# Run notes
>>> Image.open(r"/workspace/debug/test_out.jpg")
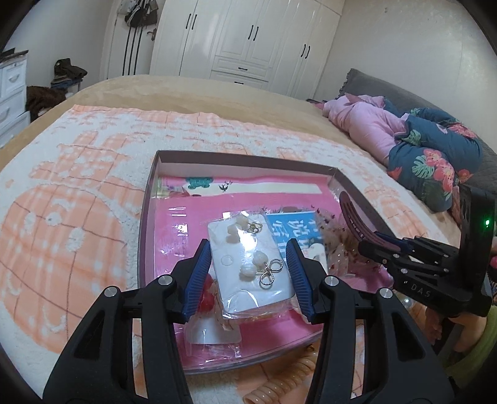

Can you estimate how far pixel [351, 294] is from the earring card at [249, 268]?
About 5.8 cm.
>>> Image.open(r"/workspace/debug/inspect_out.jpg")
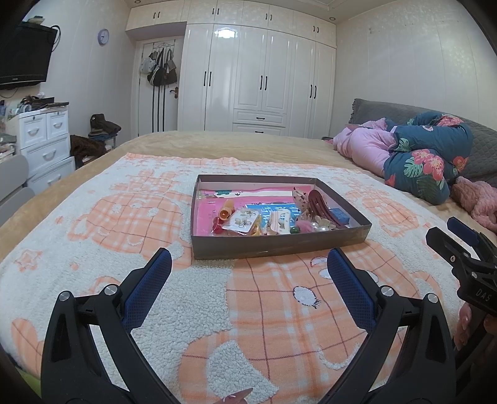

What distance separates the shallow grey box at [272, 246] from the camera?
About 25.1 cm.
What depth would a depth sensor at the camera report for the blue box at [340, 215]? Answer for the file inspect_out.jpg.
About 33.0 cm.
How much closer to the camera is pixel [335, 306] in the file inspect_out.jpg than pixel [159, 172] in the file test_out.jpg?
4.8 cm.
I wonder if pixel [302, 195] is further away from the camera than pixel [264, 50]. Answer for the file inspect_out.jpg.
No.
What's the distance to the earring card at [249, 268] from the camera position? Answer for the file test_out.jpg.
About 10.3 cm.
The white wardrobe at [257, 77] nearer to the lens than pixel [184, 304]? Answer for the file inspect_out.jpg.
No.
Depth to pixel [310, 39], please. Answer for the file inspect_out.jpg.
About 212.9 cm.
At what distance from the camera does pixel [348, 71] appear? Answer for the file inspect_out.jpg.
About 209.3 cm.
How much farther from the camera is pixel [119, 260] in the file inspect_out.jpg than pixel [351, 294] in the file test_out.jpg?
13.6 cm.
